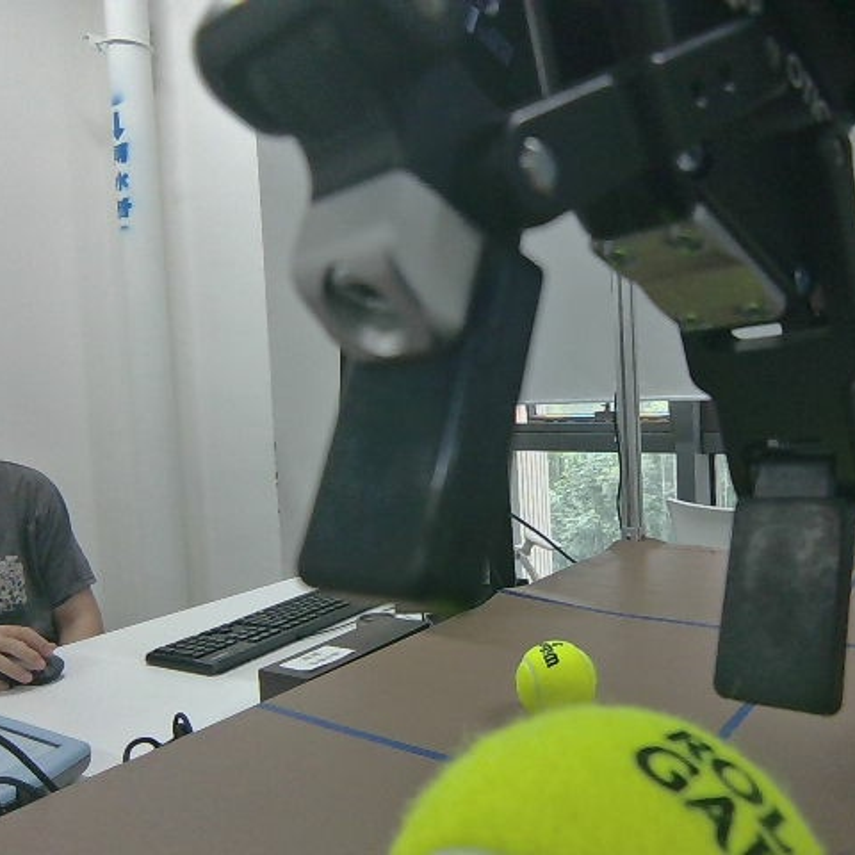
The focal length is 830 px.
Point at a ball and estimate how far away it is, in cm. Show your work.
Location: (556, 675)
Endpoints: (515, 681), (593, 666)
Apparent span = √((593 - 515)² + (681 - 666)²) = 79 px
Real span ≈ 6.7 cm
Depth = focal length × real span / apparent span = 830 × 6.7 / 79 = 70.4 cm
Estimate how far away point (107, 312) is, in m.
2.49
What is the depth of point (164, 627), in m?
1.38
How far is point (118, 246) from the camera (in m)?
2.52
